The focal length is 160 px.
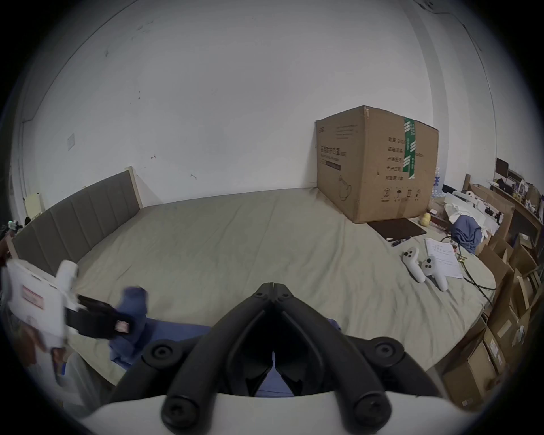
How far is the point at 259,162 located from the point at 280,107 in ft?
1.373

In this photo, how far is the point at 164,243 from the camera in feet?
1.954

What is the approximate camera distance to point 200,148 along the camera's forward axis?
1.019 meters

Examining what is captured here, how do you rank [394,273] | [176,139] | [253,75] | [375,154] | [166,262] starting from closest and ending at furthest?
[394,273] < [166,262] < [375,154] < [253,75] < [176,139]

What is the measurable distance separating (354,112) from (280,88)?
0.632 meters

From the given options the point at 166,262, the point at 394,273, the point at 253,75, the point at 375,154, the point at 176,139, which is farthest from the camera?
the point at 176,139

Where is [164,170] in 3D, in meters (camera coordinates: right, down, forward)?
(-0.849, -0.371, 1.059)

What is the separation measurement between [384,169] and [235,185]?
0.959 metres

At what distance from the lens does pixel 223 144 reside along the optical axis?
3.348ft

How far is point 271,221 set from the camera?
2.345ft

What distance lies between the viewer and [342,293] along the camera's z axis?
0.346 m

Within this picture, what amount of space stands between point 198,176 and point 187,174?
99mm

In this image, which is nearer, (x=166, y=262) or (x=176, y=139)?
(x=166, y=262)

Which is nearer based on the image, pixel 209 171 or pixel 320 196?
pixel 320 196

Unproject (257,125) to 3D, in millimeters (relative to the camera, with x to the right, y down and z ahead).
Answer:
(-99, -628, 979)

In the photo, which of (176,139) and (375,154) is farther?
(176,139)

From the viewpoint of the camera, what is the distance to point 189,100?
848 mm

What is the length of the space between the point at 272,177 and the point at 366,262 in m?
0.884

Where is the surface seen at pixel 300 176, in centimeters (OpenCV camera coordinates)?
(21.5, -30.8, 115.8)

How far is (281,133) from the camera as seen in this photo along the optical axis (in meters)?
1.012

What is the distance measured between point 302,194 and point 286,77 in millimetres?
835

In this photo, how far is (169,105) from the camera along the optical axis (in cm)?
84.2

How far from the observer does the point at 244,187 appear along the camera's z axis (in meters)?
1.168
